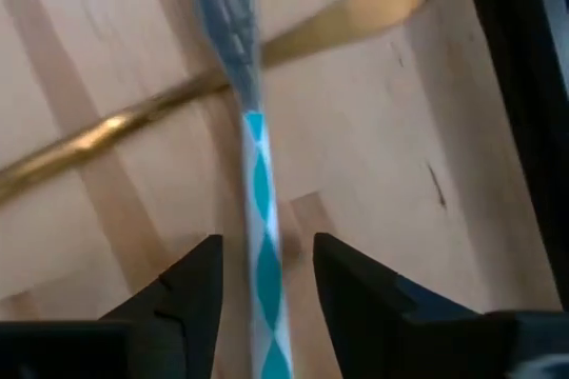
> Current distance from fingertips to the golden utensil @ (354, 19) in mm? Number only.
78
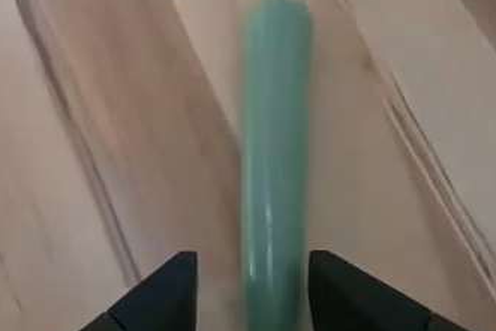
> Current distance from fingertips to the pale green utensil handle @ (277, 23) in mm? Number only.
58
